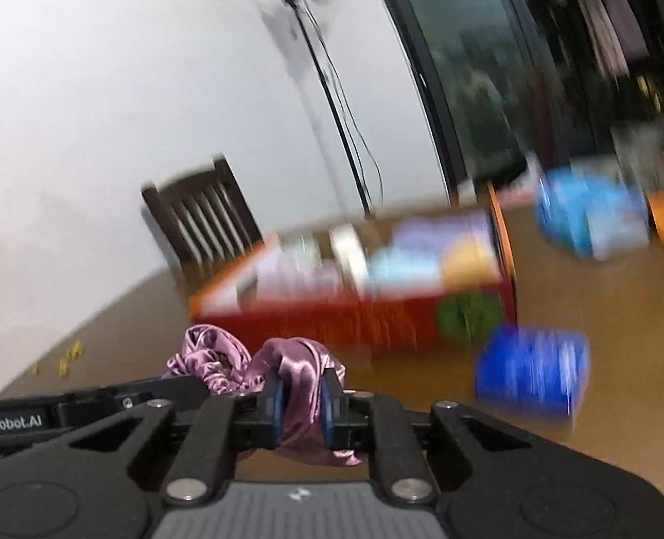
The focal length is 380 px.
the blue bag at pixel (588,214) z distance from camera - 355 millimetres
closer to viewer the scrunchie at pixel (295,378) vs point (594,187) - The scrunchie at pixel (295,378)
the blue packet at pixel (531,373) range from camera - 219 millimetres
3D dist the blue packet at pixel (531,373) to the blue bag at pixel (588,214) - 245 millimetres
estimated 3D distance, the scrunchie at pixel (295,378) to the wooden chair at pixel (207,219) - 1099 millimetres
